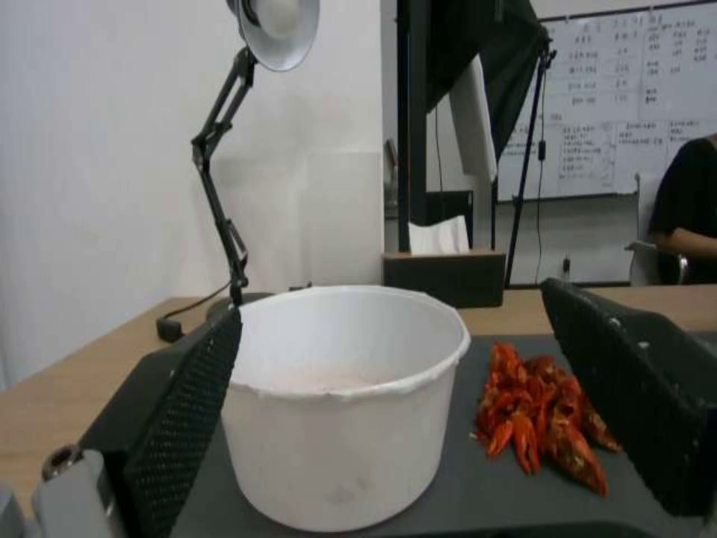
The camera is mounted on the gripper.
[INFO] the desk lamp near x=292, y=43 distance from lens: 495 millimetres.
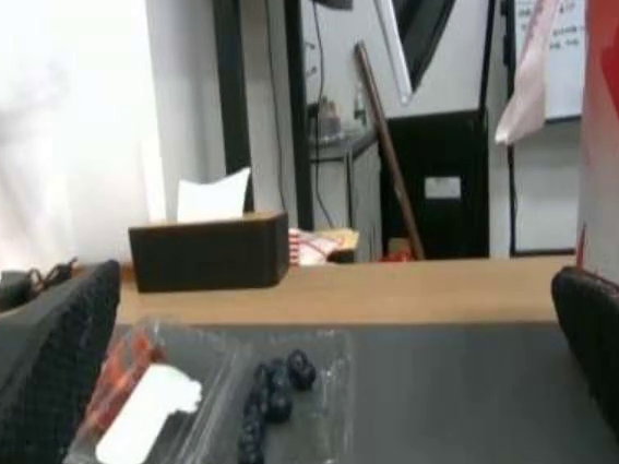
[INFO] the box near x=223, y=416 distance from lens: 445 millimetres.
